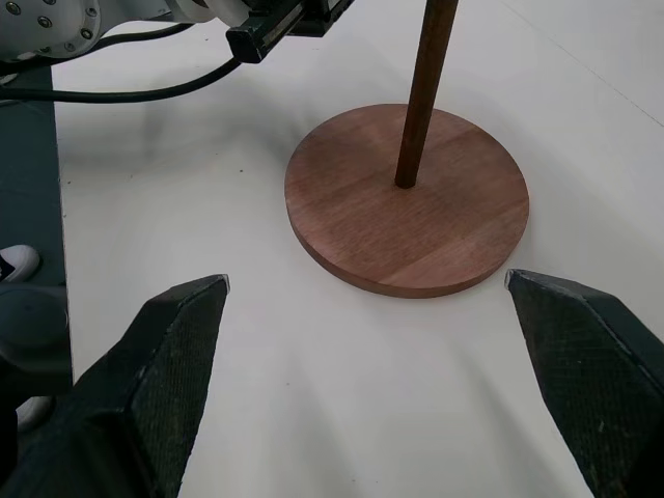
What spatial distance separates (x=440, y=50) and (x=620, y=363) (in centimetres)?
14.5

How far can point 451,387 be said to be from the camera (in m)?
0.188

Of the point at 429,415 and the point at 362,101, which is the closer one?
the point at 429,415

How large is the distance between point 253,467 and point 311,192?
14.2 cm

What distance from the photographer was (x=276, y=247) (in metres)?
0.229

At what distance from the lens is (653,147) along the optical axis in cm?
28.3

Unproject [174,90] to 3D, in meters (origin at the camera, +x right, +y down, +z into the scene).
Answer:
(-0.095, -0.100, 0.256)

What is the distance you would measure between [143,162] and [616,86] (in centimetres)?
36.0

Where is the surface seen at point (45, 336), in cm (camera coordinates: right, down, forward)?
(-22.3, 6.9, 32.2)

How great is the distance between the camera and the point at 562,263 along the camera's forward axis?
0.755 feet

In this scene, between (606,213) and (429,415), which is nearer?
(429,415)

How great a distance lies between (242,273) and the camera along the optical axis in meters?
0.220

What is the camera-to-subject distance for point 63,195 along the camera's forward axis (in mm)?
253

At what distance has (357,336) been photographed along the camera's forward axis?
20.0 centimetres

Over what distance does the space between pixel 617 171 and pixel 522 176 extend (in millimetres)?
83

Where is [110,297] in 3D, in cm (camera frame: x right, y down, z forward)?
(-11.3, 2.5, 21.3)

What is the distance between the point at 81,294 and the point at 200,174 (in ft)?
0.320

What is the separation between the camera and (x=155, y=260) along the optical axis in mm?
225

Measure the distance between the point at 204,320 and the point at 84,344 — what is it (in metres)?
0.149

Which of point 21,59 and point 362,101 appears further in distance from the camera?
point 362,101

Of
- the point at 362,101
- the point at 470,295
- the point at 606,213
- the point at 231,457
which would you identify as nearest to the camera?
the point at 231,457

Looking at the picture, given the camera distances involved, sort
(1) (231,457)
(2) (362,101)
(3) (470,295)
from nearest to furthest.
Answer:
(1) (231,457) < (3) (470,295) < (2) (362,101)

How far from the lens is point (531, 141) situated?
0.279 metres
